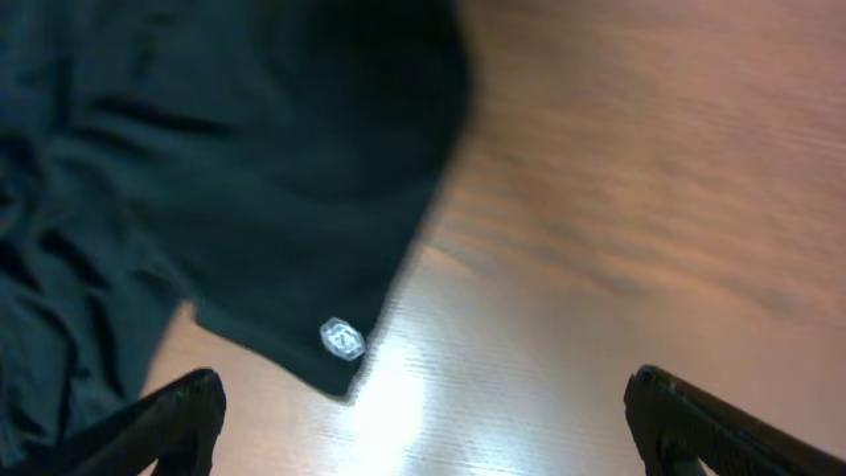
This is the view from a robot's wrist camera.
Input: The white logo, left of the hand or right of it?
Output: left
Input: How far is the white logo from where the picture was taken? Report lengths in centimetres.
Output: 24.1
